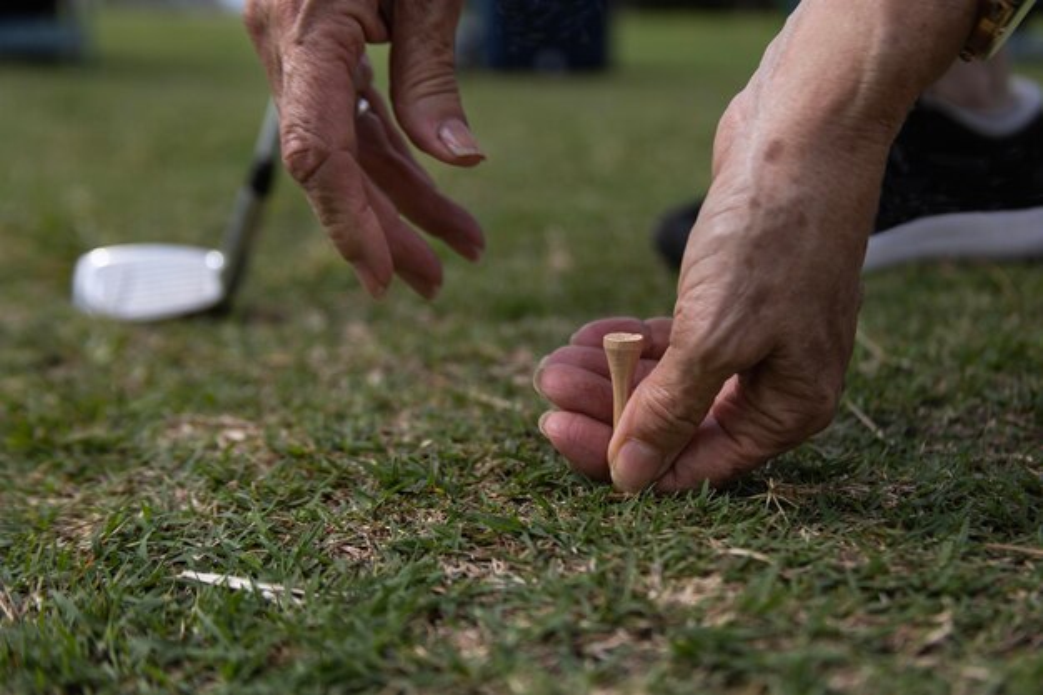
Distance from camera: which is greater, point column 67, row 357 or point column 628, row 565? point column 67, row 357
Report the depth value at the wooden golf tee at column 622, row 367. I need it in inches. 24.1
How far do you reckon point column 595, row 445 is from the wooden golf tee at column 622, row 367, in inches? 1.3
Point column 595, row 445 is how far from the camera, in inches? 24.8
